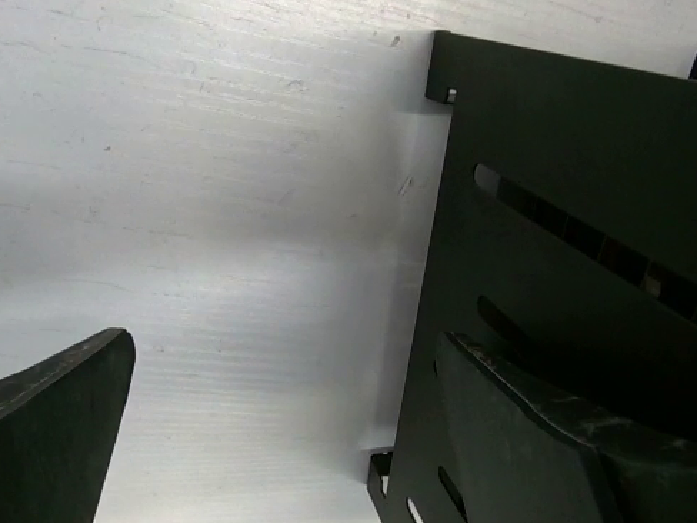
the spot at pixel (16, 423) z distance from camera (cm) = 8.6
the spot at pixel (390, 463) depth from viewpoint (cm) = 22.9
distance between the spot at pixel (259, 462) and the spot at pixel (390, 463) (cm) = 5.4
